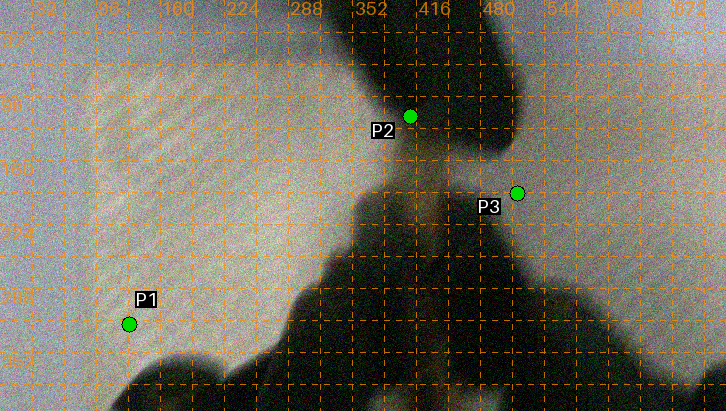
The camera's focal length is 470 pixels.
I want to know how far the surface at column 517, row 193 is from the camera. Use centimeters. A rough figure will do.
11 centimetres

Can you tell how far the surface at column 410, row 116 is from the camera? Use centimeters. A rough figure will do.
10 centimetres

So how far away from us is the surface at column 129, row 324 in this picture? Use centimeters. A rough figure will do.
11 centimetres

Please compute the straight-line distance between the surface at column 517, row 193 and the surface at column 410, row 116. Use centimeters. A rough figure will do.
4 centimetres

